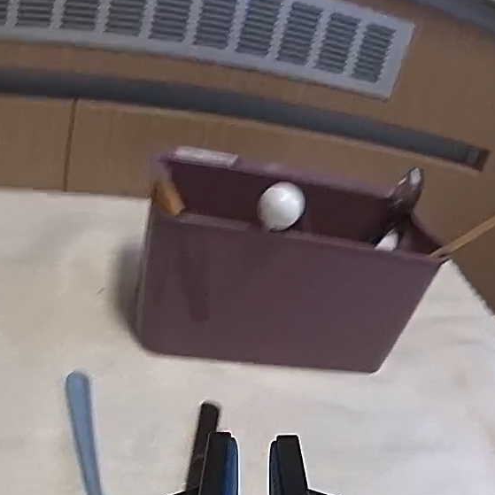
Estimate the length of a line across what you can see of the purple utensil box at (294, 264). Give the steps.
Physical size: about 18.1 cm
Edge pixels: (142, 254), (435, 275)
Size in the image = sqrt((435 - 142)^2 + (275 - 254)^2) = 294 px
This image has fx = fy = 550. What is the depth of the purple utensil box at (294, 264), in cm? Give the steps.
Distance from the camera = focal length * physical size / size in the image = 550 * 18.1 / 294 = 33.9 cm
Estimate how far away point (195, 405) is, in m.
0.320
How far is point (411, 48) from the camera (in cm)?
46.5
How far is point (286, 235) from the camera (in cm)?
29.6
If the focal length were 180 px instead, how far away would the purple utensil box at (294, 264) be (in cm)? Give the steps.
Distance from the camera = focal length * physical size / size in the image = 180 * 18.1 / 294 = 11.1 cm
